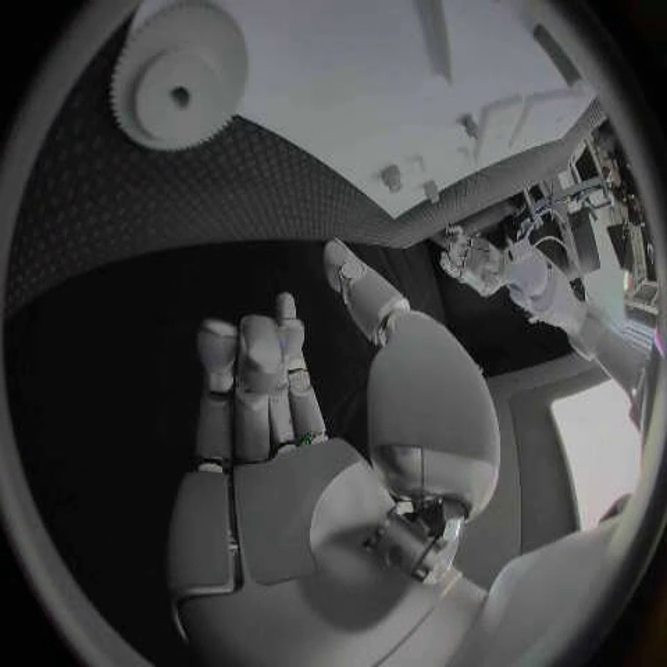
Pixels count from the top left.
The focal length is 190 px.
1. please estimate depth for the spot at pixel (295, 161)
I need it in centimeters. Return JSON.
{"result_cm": 13.0}
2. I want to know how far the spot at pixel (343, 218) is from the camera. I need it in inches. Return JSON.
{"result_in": 10.6}
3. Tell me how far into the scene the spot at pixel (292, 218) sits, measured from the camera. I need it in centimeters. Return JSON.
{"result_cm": 21.1}
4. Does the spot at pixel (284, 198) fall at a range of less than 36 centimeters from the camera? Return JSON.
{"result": true}
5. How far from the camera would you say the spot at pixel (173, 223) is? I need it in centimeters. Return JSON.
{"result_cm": 11.3}
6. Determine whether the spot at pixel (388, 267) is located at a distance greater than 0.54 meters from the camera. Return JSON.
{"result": true}
